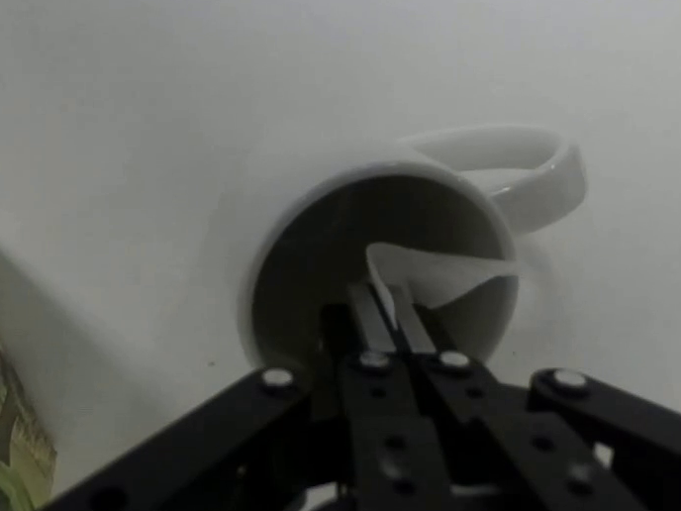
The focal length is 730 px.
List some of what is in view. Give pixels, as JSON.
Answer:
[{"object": "cup", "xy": [369, 208]}, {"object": "tea bag", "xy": [450, 277]}]

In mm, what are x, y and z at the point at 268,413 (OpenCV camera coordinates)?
(-11, 24, 111)

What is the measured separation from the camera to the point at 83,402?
287 mm

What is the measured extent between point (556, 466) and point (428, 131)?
0.648 ft

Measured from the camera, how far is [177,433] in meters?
0.104

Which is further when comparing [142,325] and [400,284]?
[142,325]

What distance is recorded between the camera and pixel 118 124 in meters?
0.251

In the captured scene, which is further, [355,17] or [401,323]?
[355,17]

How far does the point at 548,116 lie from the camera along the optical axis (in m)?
0.294

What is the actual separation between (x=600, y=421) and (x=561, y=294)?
21.3 centimetres

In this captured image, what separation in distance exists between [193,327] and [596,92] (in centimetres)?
18.3

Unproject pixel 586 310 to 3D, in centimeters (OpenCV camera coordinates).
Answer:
(10.7, 2.4, 33.5)

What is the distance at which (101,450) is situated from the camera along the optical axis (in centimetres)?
29.8

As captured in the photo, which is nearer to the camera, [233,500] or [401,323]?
[233,500]

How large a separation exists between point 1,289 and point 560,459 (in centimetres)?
22.4

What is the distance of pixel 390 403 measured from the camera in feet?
0.392

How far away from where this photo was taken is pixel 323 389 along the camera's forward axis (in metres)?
0.130

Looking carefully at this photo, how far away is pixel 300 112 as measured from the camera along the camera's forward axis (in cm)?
26.7
